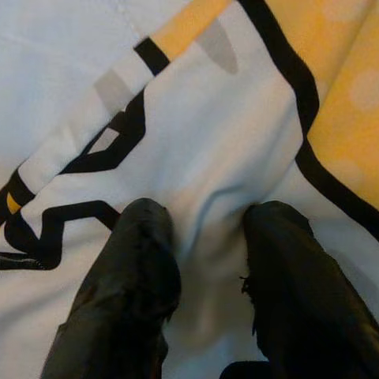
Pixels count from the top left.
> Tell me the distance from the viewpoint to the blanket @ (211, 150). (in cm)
9.3
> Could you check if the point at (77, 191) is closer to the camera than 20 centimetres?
yep
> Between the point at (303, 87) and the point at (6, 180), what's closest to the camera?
point at (303, 87)
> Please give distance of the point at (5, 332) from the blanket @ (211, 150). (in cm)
9.2
